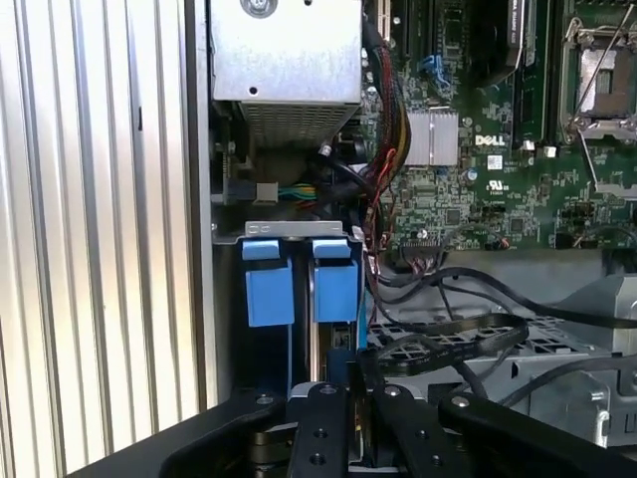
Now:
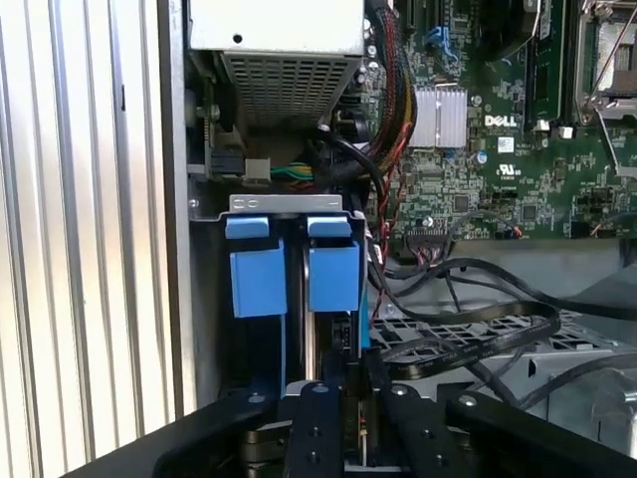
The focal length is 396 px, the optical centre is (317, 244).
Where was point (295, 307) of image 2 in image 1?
[300, 316]
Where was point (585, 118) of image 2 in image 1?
[569, 137]
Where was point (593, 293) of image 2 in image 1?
[575, 300]
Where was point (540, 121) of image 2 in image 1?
[526, 142]
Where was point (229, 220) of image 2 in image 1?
[245, 243]
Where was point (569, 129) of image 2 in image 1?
[553, 149]
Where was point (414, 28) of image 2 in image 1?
[409, 56]
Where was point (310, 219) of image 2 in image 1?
[314, 242]
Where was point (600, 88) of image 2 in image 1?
[583, 109]
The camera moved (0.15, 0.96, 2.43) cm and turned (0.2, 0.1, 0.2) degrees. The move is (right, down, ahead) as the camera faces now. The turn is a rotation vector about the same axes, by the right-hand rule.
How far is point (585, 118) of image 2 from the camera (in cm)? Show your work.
In image 1: (569, 137)
Lens distortion: small
With the camera's turn undone = (569, 137) rotated by (-0.2, -0.1, -0.2) degrees = (567, 138)
Shift in y = 138 − 118 = 20 px
Pixels from centre = 138 − 244 = -106 px
Depth = (focal length × move down − pixels from centre × move ahead) / shift = (396 × 0.96 − (-106) × 2.43) / 20 = (380.16 − (-257.58)) / 20 = 637.74 / 20 = 31.9 cm
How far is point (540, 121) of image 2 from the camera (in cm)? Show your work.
In image 1: (526, 142)
Lens distortion: small
With the camera's turn undone = (526, 142) rotated by (-0.2, -0.1, -0.2) degrees = (525, 143)
Shift in y = 143 − 121 = 22 px
Pixels from centre = 143 − 244 = -101 px
Depth = (focal length × move down − pixels from centre × move ahead) / shift = (396 × 0.96 − (-101) × 2.43) / 22 = (380.16 − (-245.43)) / 22 = 625.59 / 22 = 28.4 cm
